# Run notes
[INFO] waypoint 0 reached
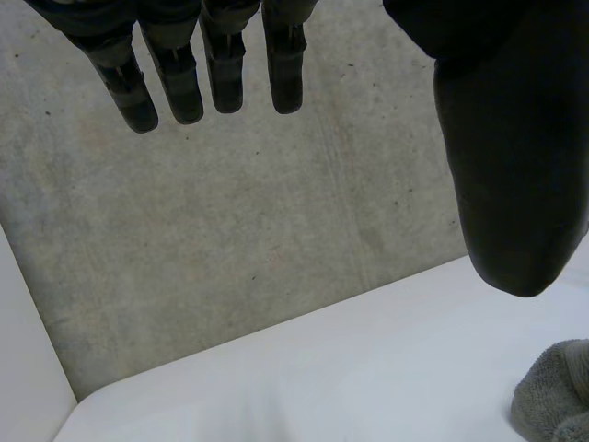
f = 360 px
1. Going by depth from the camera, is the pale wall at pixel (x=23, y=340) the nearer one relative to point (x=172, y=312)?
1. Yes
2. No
1
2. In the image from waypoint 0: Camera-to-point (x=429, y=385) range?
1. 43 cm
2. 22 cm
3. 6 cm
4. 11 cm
1
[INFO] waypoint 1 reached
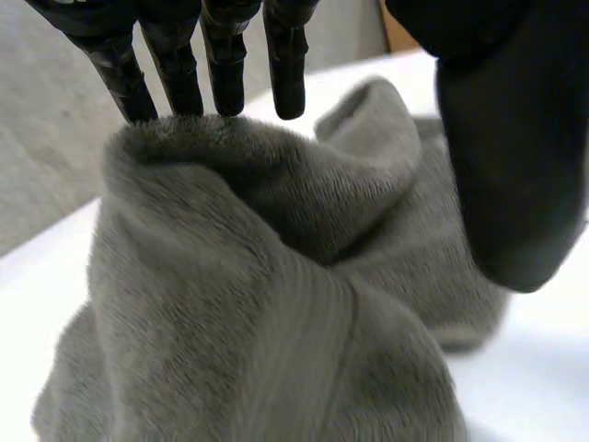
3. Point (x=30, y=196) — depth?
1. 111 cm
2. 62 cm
2
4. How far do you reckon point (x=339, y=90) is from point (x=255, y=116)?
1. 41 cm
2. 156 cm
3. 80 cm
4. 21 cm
4
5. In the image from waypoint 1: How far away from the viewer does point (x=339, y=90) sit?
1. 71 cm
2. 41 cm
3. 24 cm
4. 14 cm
1
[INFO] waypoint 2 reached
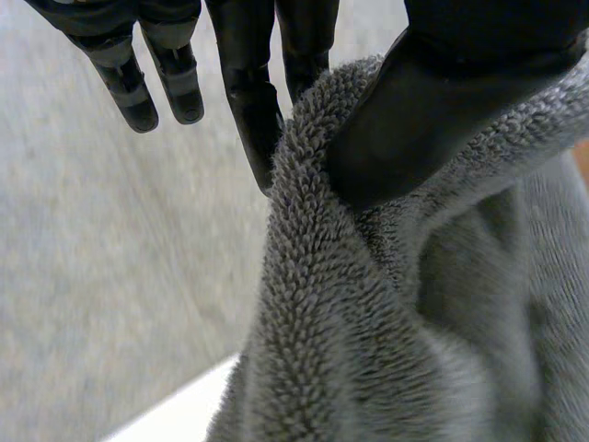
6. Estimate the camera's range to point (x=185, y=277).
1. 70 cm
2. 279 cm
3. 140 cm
1
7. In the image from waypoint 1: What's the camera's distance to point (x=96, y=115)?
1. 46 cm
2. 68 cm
2
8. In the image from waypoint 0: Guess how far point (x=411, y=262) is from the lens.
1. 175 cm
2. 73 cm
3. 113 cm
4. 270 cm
2
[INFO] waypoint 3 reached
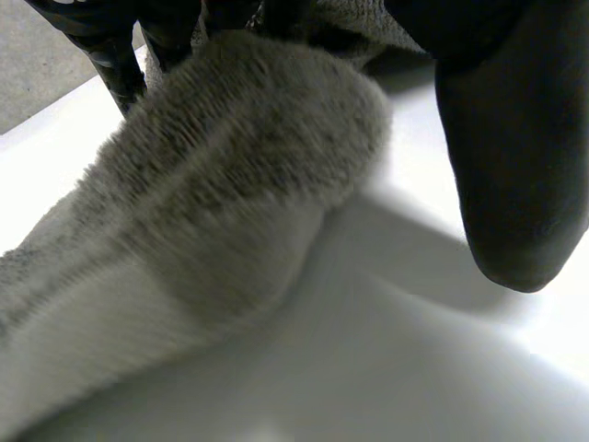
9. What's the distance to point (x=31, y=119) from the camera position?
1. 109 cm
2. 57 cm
2
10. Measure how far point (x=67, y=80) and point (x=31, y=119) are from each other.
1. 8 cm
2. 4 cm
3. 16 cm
1
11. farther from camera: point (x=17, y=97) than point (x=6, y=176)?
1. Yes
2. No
1
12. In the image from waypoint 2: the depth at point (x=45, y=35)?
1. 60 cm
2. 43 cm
1
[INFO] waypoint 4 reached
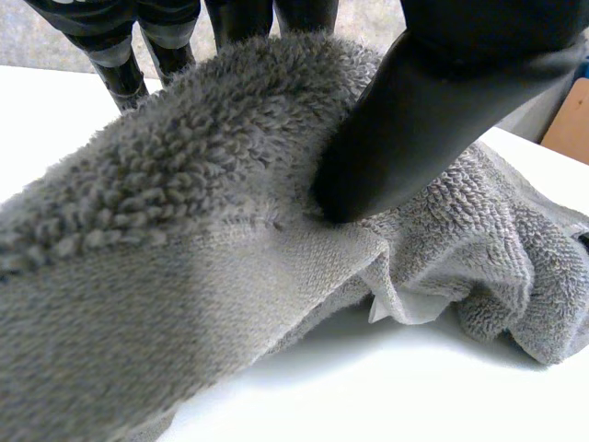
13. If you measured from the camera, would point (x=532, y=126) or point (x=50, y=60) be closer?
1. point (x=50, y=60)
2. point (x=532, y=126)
1
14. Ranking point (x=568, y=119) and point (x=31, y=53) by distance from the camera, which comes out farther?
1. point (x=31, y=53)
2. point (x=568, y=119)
2
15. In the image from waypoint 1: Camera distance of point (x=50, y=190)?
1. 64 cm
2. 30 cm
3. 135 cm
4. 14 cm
1
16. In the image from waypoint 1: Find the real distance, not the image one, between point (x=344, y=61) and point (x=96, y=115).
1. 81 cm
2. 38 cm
1
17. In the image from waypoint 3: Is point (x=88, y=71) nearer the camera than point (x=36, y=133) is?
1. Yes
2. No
2
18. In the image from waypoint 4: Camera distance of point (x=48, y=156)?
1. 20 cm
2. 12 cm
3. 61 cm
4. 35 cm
4
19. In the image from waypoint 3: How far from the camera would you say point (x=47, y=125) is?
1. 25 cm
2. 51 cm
2
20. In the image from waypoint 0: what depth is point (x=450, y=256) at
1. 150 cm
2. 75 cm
2
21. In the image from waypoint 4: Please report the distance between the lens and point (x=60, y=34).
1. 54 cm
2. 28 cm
1
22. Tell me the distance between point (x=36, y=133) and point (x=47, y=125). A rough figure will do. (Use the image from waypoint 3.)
2 cm
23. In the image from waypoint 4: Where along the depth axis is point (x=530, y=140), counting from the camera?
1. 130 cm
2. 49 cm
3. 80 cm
1
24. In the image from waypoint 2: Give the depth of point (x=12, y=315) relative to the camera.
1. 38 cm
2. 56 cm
2
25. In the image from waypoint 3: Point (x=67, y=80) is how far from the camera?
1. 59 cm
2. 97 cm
1
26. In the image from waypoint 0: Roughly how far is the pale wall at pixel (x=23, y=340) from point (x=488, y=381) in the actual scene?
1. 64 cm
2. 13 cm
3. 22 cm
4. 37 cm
1
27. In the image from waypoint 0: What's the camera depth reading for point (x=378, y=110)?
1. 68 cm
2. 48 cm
1
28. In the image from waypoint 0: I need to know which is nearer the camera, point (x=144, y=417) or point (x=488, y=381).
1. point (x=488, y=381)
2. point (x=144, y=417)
1
